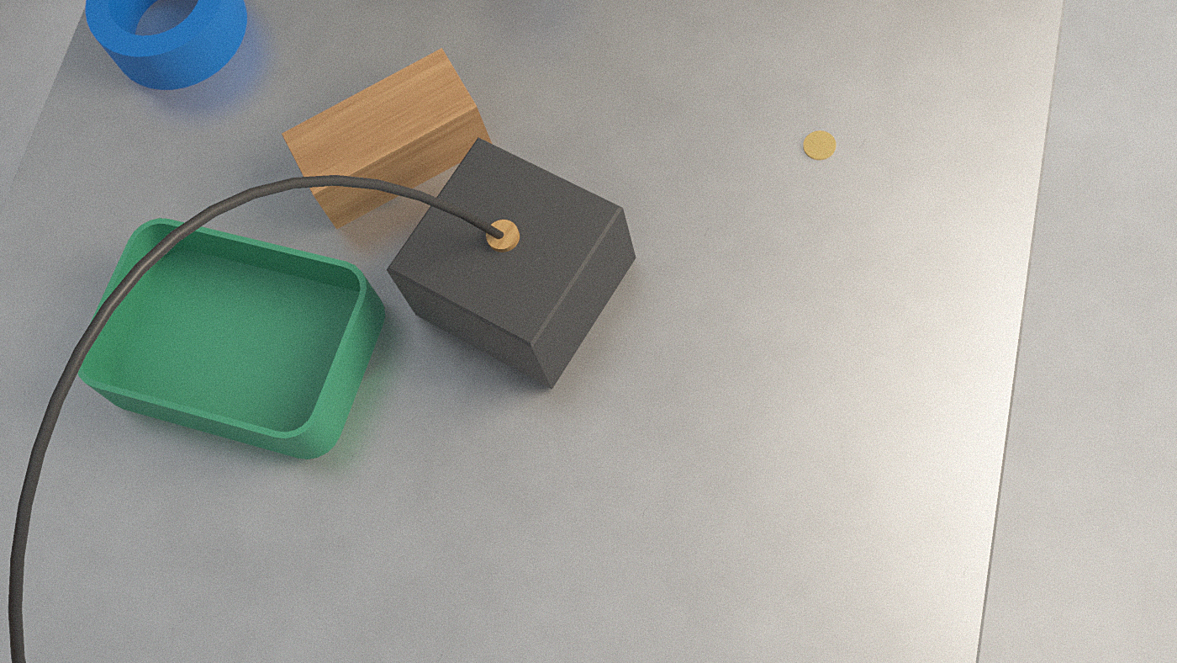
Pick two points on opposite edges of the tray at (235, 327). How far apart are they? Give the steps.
Physical size ≈ 14.1 cm
Edges: (207, 432), (260, 240)
Size in the image = √((260 - 207)² + (432 - 240)²) = 199 px
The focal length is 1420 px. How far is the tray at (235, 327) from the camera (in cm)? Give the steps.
Distance from the camera = focal length × physical size / size in the image = 1420 × 14.1 / 199 = 100.6 cm
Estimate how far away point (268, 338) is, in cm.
103.3
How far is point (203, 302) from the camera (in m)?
1.052
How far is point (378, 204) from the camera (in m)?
1.062
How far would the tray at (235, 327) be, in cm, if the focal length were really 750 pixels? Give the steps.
Distance from the camera = focal length × physical size / size in the image = 750 × 14.1 / 199 = 53.1 cm
